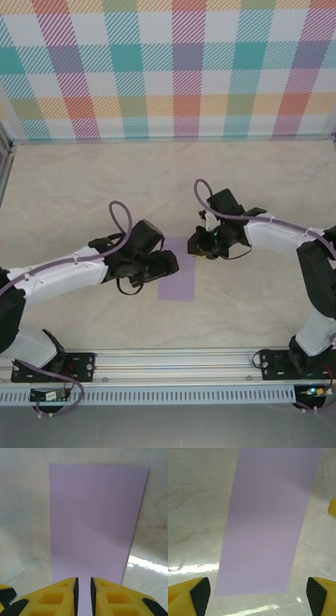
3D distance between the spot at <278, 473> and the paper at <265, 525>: 5.8 cm
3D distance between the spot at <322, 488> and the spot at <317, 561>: 11.1 cm
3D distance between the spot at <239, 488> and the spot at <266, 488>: 3.0 cm
